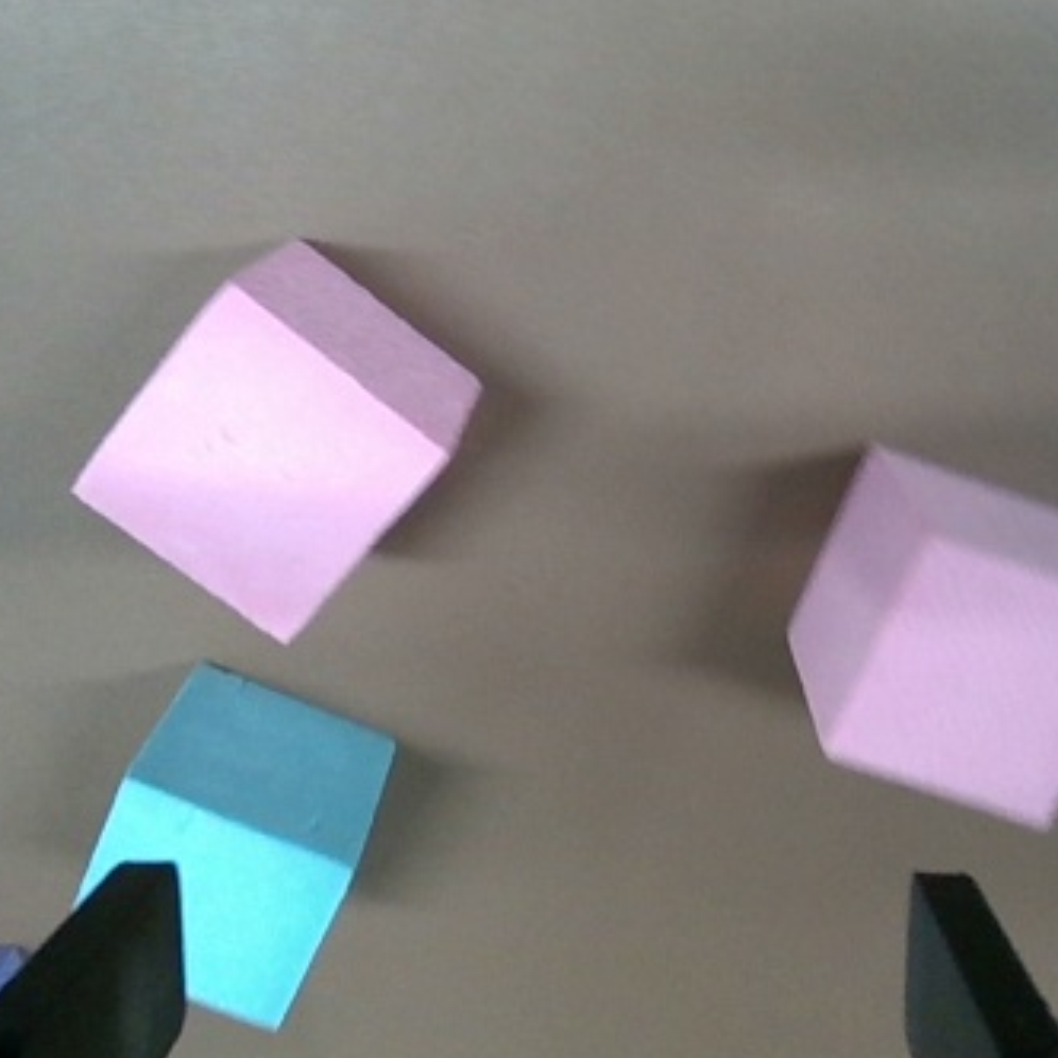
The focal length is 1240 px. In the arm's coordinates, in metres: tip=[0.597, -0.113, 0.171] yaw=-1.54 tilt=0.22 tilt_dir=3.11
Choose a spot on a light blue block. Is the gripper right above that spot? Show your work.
Light blue block: pixel (250, 788)
Spot straight below the gripper: (594, 492)
Offset right in the image ≈ -0.091 m
Offset up in the image ≈ -0.067 m
Image right, in the arm's axes = (cos(yaw), sin(yaw)) = (cos(-1.54), sin(-1.54)) = (0.031, -1.000)
Image up, in the arm's axes = (-sin(yaw), cos(yaw)) = (1.000, 0.031)
Move = offset right · image right + offset up · image up = -0.091 · (0.031, -1.000) + (-0.067) · (1.000, 0.031) = (-0.070, 0.089) m
Goal = tip + move = (0.597, -0.113) + (-0.070, 0.089) = (0.527, -0.024) m
Length of the move = √((-0.070)² + 0.089²) = 0.113 m
Lined up (within 0.02 m)? 0.113 ≥ 0.02, so no
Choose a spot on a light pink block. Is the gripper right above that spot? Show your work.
Light pink block: pixel (301, 412)
Spot straight below the gripper: (594, 492)
Offset right in the image ≈ -0.062 m
Offset up in the image ≈ 0.038 m
Image right, in the arm's axes = (cos(yaw), sin(yaw)) = (cos(-1.54), sin(-1.54)) = (0.031, -1.000)
Image up, in the arm's axes = (-sin(yaw), cos(yaw)) = (1.000, 0.031)
Move = offset right · image right + offset up · image up = -0.062 · (0.031, -1.000) + 0.038 · (1.000, 0.031) = (0.036, 0.063) m
Goal = tip + move = (0.597, -0.113) + (0.036, 0.063) = (0.633, -0.050) m
Length of the move = √(0.036² + 0.063²) = 0.073 m
Lined up (within 0.02 m)? 0.073 ≥ 0.02, so no
